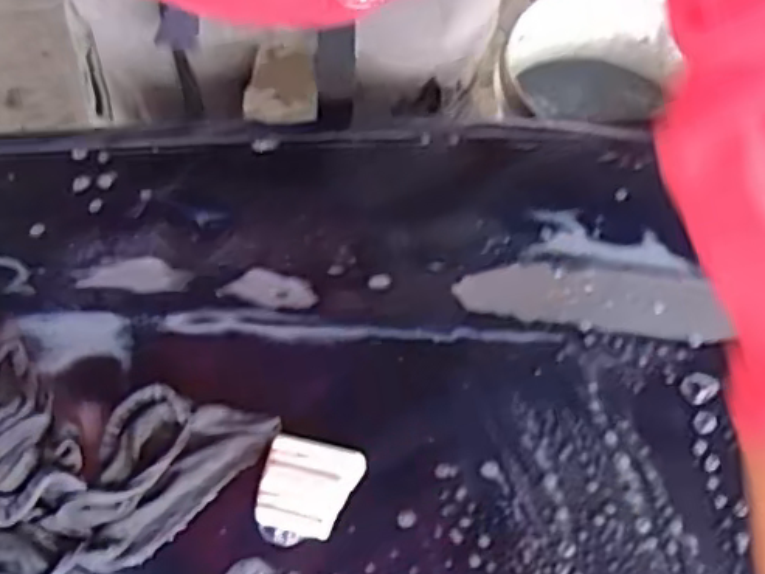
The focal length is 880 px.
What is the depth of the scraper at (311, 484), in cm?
48.7
